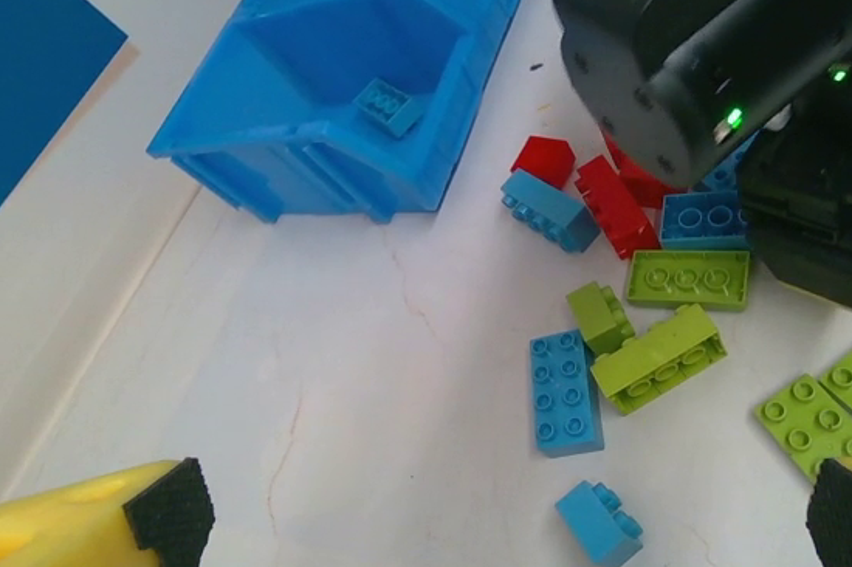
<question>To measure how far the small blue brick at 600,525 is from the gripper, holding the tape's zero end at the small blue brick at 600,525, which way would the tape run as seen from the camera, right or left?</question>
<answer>Left</answer>
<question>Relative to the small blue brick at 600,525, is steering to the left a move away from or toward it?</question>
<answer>Away from</answer>
